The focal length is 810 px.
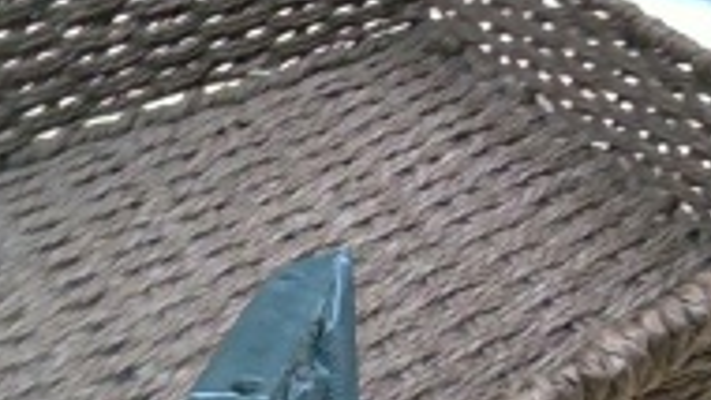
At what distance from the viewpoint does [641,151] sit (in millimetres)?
296

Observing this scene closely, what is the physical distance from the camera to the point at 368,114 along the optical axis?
34.0 cm

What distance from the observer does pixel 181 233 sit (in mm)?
290

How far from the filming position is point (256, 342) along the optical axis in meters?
0.082

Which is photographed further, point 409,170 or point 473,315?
point 409,170

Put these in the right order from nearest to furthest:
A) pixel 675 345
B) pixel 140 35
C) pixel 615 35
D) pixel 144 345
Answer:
1. pixel 675 345
2. pixel 144 345
3. pixel 615 35
4. pixel 140 35

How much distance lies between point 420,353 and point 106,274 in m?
0.106

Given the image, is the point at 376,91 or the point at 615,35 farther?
the point at 376,91

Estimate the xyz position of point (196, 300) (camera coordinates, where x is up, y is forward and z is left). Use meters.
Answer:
(-0.033, 0.268, 0.050)

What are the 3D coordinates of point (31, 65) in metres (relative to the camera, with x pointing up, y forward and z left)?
(0.049, 0.323, 0.117)

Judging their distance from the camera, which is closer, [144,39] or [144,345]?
[144,345]

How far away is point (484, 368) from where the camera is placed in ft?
0.797

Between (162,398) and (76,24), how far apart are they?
156mm

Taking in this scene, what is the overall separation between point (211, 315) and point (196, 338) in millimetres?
10

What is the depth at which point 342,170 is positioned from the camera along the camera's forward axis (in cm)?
31.5

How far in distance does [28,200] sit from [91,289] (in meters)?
0.055

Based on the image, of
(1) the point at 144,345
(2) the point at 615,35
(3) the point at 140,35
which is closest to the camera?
(1) the point at 144,345

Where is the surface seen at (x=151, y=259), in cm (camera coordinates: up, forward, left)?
(-2.0, 28.0, 6.6)

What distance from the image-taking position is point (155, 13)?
13.17 inches

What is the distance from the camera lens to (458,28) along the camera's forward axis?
0.366 meters

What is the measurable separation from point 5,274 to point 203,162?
79 millimetres

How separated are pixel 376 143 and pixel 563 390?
21.9 cm

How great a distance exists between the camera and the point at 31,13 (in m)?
0.316
